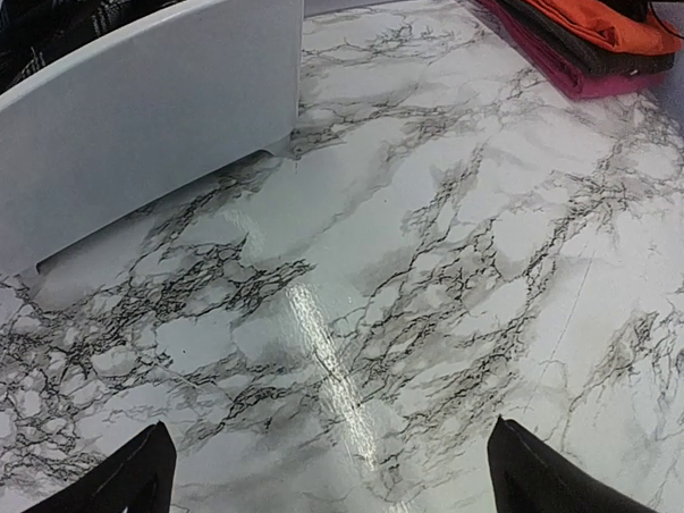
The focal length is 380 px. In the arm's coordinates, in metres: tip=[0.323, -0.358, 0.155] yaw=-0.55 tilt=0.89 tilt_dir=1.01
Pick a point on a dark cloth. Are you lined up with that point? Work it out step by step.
Dark cloth: at (62, 10)
Where the gripper would land, going straight down: (329, 438)
Gap right in the picture ≈ -0.201 m
Gap up in the picture ≈ 0.263 m
Picture right, in the arm's axes = (cos(yaw), sin(yaw)) = (cos(-0.55), sin(-0.55)) = (0.853, -0.523)
Picture up, in the arm's axes = (-sin(yaw), cos(yaw)) = (0.523, 0.853)
Move = gap right × picture right + gap up × picture up = -0.201 × (0.853, -0.523) + 0.263 × (0.523, 0.853) = (-0.034, 0.329) m
New position = tip + move = (0.323, -0.358) + (-0.034, 0.329) = (0.289, -0.029) m
Length of the move = √((-0.034)² + 0.329²) = 0.331 m
Lined up (within 0.02 m)? 0.331 ≥ 0.02, so no
